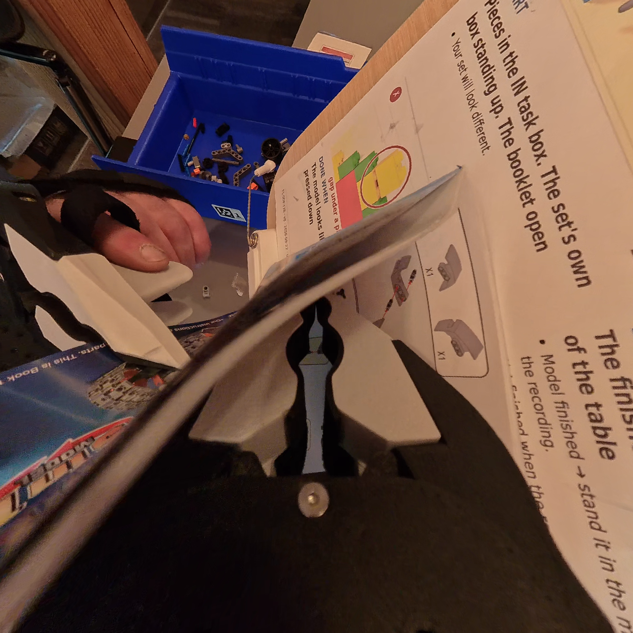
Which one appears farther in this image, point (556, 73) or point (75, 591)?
point (556, 73)

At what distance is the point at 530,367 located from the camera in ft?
0.281

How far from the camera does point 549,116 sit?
0.289ft

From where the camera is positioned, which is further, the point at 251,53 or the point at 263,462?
the point at 251,53

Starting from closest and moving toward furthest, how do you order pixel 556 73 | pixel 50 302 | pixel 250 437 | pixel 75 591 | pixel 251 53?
pixel 75 591
pixel 250 437
pixel 556 73
pixel 50 302
pixel 251 53

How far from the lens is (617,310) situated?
7.4 cm

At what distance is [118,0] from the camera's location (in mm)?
489

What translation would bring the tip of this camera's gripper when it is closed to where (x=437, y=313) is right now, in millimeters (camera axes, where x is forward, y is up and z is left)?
(-45, -14, -49)

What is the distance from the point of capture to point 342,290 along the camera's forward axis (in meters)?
0.143

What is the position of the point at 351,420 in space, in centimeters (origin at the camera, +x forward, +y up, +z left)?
(6.8, -2.7, -0.9)

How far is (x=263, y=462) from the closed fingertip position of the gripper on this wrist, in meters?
0.099

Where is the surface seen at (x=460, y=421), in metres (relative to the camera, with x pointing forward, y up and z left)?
(0.068, -0.027, -0.037)

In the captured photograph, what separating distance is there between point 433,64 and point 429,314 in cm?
11.3

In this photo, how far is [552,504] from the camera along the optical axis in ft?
0.261

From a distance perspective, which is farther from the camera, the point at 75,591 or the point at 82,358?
the point at 82,358

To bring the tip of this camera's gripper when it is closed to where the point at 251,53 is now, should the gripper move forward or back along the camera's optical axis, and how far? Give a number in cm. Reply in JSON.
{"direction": "forward", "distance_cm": 19.5}

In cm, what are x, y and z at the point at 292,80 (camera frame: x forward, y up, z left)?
(36.3, 32.2, 3.2)

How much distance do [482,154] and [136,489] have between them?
14.7cm

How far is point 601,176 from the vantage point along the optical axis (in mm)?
78

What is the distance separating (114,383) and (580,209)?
6.57 inches

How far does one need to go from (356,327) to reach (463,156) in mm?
81

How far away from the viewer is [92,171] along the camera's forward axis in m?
0.162

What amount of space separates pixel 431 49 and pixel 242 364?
160 millimetres

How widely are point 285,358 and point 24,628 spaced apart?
66 millimetres

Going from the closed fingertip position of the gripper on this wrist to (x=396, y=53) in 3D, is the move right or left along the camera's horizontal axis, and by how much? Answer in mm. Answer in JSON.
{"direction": "right", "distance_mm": 41}

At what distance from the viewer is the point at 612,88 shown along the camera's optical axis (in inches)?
3.07

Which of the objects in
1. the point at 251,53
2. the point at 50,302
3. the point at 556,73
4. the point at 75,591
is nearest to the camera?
the point at 75,591
